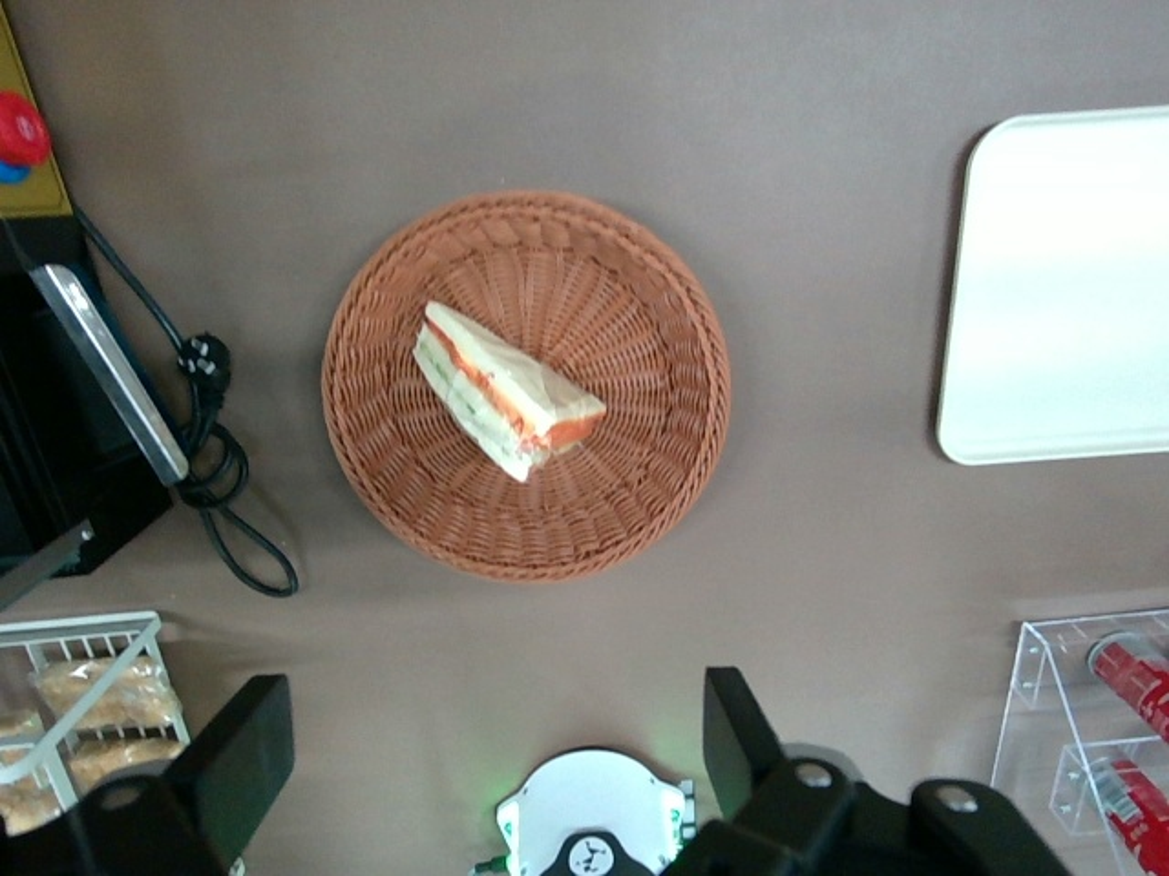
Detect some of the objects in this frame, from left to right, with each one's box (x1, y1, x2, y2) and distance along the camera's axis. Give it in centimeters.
1. black appliance: [0, 215, 170, 575], 46.5 cm
2. packaged bread: [33, 657, 181, 730], 62.2 cm
3. packaged bread: [68, 737, 183, 794], 63.4 cm
4. round wicker basket: [323, 192, 731, 582], 51.8 cm
5. packaged bread: [413, 301, 606, 482], 44.8 cm
6. white tray: [937, 108, 1169, 465], 55.8 cm
7. clear plastic bin: [992, 610, 1169, 876], 69.5 cm

